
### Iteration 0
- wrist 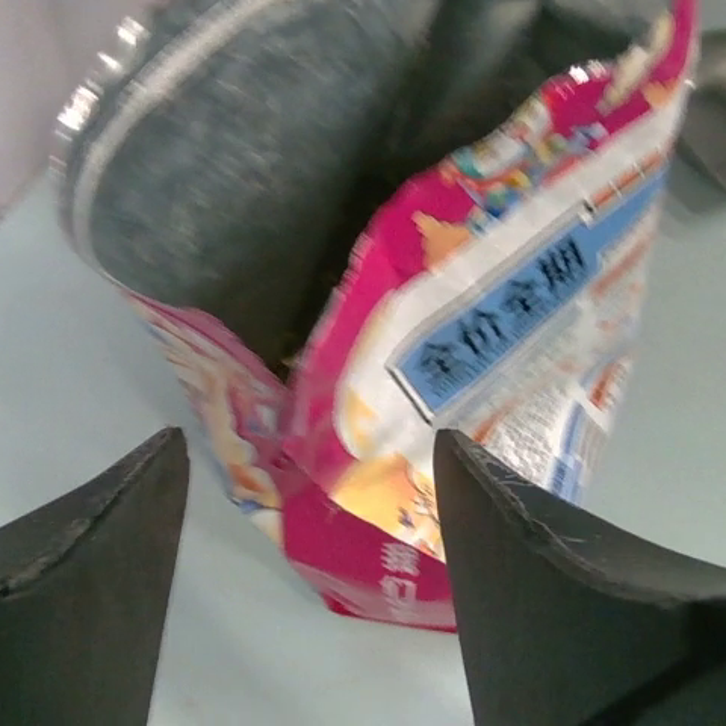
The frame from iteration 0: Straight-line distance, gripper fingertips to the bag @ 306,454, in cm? 5.7

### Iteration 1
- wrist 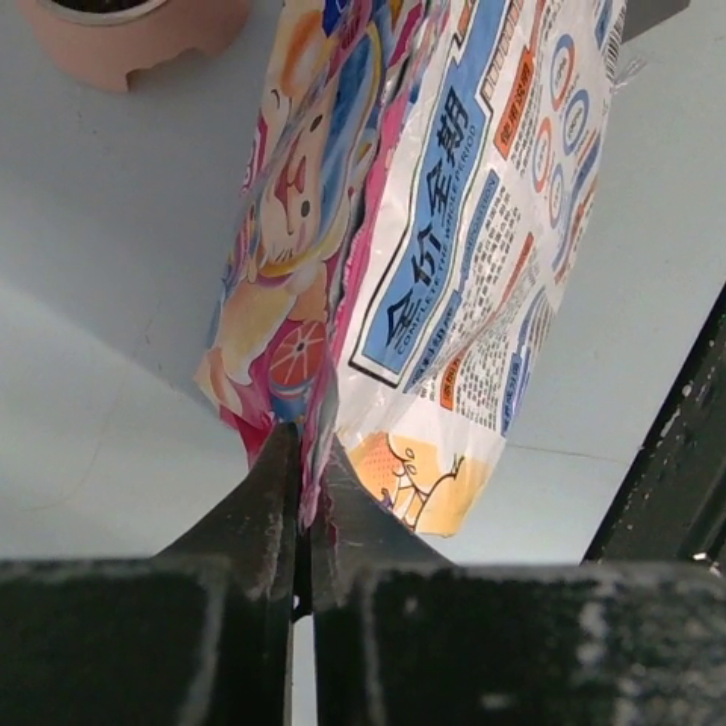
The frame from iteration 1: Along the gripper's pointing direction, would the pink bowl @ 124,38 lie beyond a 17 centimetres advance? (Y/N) Y
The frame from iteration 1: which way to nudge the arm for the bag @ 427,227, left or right right
